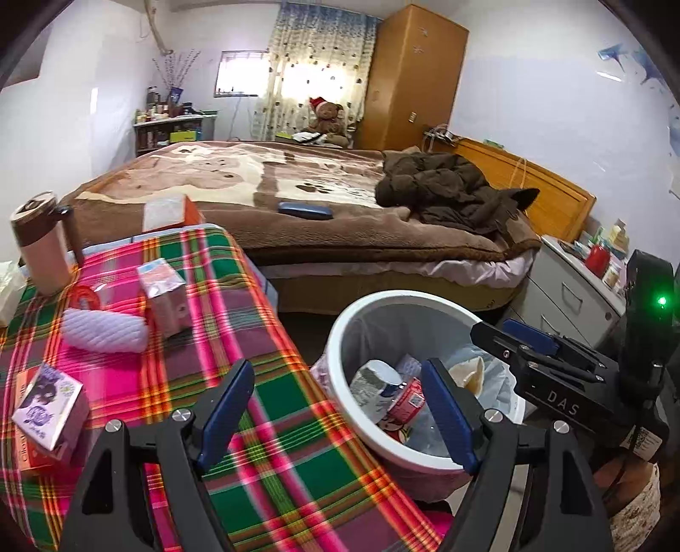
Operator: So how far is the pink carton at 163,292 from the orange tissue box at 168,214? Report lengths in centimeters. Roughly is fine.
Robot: 27 centimeters
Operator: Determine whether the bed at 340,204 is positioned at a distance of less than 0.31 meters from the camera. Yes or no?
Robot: No
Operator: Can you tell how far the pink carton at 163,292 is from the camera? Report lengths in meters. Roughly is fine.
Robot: 0.19 meters
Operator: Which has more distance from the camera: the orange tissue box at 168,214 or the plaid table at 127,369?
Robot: The orange tissue box
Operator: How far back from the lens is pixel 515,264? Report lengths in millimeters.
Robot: 719 millimeters
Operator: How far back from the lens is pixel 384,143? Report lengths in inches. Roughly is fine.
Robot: 68 inches
